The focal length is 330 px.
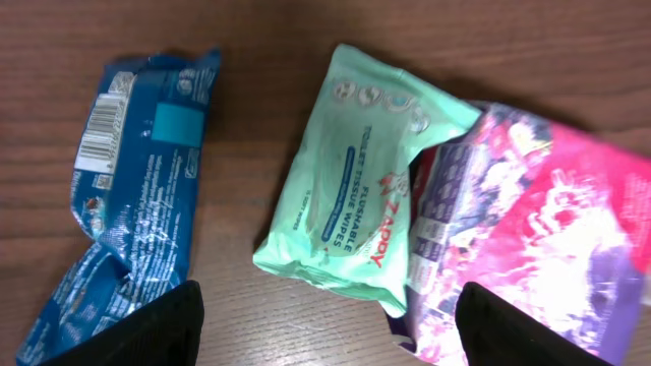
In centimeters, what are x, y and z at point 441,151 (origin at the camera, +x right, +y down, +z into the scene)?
(5.6, -1.6, 16.3)

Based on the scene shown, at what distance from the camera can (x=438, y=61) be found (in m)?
0.205

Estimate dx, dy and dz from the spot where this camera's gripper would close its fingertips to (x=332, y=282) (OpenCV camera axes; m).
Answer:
(0.003, 0.016, 0.070)

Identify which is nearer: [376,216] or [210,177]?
[376,216]

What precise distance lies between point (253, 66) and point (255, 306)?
0.135m

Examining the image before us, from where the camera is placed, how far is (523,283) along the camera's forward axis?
0.149 meters

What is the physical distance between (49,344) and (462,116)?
0.694 ft

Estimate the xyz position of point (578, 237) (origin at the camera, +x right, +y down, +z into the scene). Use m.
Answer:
(0.117, 0.025, 0.153)

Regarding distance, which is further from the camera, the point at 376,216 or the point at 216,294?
the point at 216,294

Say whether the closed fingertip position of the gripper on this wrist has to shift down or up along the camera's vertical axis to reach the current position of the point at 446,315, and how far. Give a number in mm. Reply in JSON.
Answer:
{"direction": "down", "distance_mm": 26}

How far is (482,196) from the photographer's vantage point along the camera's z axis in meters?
0.150

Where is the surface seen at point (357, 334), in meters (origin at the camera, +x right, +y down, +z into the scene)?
(0.018, 0.090, 0.196)

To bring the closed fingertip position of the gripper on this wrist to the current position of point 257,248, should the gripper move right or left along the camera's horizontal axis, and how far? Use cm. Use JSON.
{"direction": "left", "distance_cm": 3.8}

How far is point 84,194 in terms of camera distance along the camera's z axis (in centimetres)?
13.7

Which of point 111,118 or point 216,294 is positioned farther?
point 216,294

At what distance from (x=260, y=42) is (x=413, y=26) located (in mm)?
93

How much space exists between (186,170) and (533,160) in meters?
0.161

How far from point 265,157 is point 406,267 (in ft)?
0.313

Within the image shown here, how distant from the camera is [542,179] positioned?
153mm

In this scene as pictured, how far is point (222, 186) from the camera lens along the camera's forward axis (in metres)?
0.182

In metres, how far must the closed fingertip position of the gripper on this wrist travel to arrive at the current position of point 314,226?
0.071

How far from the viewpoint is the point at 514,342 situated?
67 millimetres

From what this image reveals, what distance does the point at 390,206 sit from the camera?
15.2 cm

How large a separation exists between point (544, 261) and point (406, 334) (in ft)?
0.237

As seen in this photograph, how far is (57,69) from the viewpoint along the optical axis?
168 millimetres
